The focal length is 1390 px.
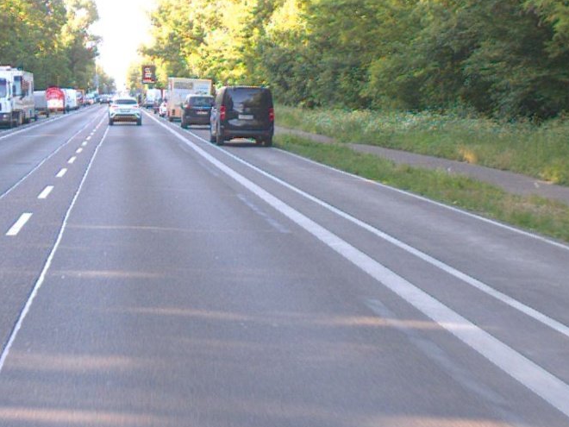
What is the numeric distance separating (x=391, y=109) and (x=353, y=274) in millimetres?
40289

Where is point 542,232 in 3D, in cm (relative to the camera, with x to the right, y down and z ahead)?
(305, 20, 1695)

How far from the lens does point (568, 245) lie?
1560cm

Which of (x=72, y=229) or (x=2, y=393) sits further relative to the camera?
(x=72, y=229)

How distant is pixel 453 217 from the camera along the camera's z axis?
61.8ft

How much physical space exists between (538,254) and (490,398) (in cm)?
736

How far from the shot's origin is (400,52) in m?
53.7

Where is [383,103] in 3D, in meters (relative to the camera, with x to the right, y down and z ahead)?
(3.66, -3.89, 52.13)

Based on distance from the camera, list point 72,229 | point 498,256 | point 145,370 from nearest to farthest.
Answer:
point 145,370, point 498,256, point 72,229

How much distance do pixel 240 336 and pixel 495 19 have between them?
2620 cm

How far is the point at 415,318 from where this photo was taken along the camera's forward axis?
10.1 m

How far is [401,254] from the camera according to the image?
1414 centimetres

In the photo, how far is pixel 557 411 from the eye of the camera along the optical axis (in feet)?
23.5

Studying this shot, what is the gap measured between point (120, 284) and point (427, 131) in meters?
32.8

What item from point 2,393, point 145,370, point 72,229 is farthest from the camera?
point 72,229

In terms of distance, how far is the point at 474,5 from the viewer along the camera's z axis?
34.6m

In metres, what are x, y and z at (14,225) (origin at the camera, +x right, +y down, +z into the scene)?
(-3.25, 0.15, 16.60)

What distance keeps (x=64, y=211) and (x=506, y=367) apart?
37.0 ft

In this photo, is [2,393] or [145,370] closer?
[2,393]

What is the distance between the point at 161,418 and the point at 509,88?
1417 inches

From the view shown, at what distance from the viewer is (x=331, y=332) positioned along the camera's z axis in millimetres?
9263

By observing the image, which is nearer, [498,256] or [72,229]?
[498,256]

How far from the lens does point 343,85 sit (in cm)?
6309
